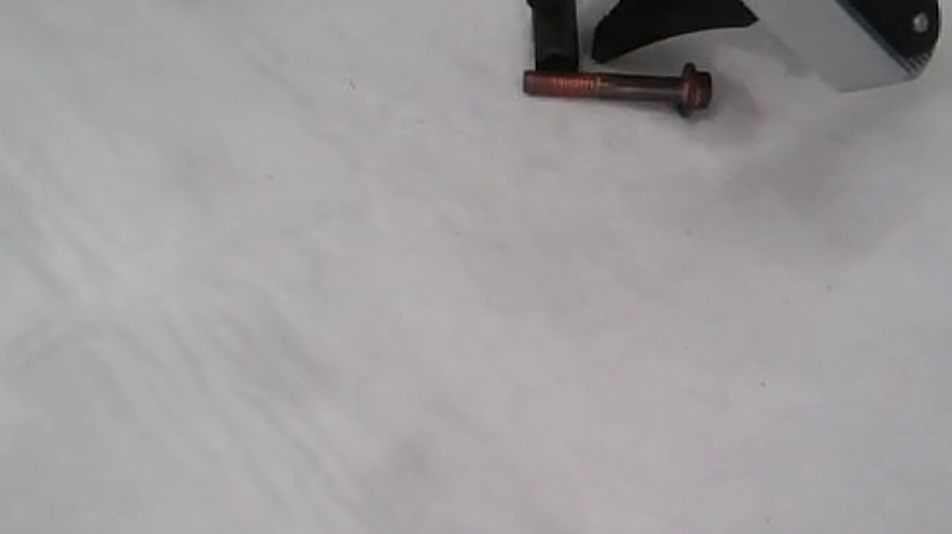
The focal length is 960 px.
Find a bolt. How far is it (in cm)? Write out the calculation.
Pixel: (614, 85)
Opposite edges: (524, 90), (712, 90)
Size in the image = 712 − 524 = 188 px
Physical size ≈ 7.2 cm
Depth = focal length × physical size / size in the image = 960 × 7.2 / 188 = 36.8 cm
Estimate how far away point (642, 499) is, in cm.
31.0
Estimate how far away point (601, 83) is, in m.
0.37
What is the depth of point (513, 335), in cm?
32.7
